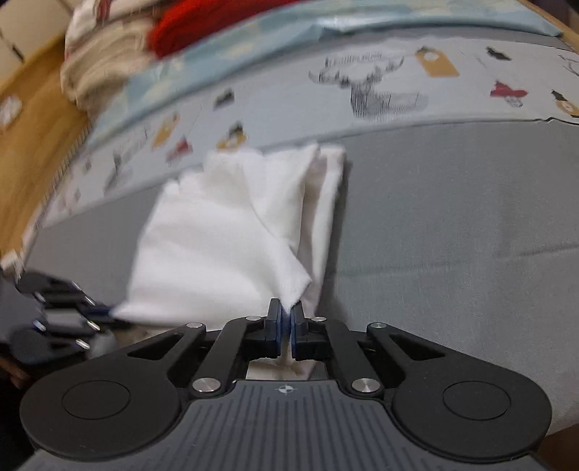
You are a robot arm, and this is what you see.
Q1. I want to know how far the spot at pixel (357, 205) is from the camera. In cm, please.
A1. Approx. 28.4 cm.

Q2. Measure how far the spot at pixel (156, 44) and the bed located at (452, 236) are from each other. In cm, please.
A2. Approx. 104.4 cm.

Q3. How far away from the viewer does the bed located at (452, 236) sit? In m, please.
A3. Approx. 0.226 m.

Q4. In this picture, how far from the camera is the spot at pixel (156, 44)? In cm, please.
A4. Approx. 69.3 cm.

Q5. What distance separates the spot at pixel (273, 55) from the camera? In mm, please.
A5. Approx. 584 mm.

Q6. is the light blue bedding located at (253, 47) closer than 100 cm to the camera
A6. Yes.

